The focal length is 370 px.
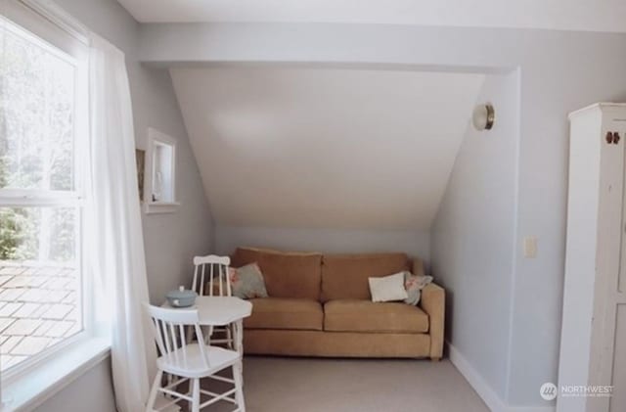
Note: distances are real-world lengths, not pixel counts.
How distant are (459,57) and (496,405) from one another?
2.26 metres

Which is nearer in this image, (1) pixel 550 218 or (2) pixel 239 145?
(1) pixel 550 218

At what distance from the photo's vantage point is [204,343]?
88.9 inches

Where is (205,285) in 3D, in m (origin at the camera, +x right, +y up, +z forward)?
(-0.99, -0.73, 3.41)

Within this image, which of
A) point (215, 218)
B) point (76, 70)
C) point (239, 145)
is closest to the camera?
point (76, 70)

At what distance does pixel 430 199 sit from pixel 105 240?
2.98 m

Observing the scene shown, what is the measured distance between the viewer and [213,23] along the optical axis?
7.66 feet

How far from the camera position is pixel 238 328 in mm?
2514

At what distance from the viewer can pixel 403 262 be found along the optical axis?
3873 mm

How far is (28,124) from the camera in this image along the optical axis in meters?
1.58

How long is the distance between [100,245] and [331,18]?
1824 mm

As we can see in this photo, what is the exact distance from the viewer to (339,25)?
230 cm

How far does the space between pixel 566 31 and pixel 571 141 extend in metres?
0.72

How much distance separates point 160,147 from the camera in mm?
2857

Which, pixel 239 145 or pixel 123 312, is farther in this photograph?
pixel 239 145

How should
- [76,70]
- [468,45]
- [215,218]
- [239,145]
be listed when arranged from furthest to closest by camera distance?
[215,218], [239,145], [468,45], [76,70]

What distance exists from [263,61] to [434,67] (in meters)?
1.09

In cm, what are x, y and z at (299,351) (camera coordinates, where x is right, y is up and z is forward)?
(-12, -128, 323)

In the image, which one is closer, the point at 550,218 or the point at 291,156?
the point at 550,218

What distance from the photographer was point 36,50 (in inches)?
63.8

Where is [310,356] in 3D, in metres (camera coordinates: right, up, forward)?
(-0.02, -1.35, 3.31)

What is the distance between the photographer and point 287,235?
423 centimetres

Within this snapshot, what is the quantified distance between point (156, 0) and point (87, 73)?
605mm
